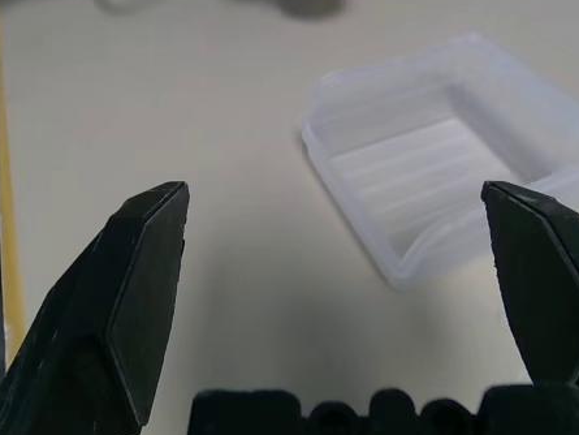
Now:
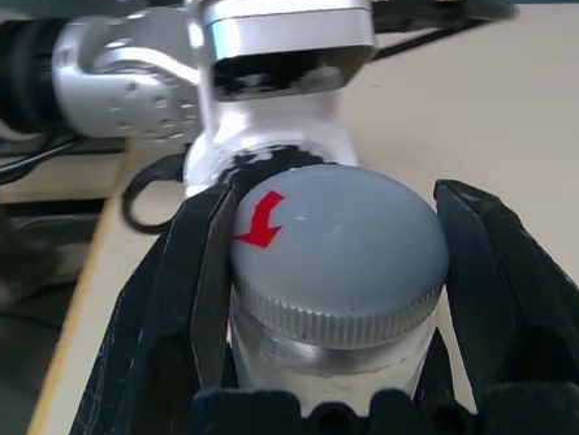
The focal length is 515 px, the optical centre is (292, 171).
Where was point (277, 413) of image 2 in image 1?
on the gripper
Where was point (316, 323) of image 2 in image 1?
out of view
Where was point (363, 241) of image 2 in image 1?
out of view
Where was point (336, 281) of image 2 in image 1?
out of view
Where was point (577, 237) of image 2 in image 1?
out of view
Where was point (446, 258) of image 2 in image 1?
on the gripper
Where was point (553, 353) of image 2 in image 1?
on the gripper
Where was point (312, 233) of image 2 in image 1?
out of view
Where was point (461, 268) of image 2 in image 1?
on the gripper
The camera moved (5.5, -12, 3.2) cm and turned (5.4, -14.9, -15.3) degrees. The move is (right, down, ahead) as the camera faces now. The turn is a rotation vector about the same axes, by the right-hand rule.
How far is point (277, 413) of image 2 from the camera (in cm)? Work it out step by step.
In image 1: it moves with the camera, so can't triangulate
Estimated depth ≈ 6.2 cm
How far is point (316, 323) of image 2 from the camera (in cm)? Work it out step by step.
In image 1: out of view, so can't triangulate
Estimated depth ≈ 9.5 cm
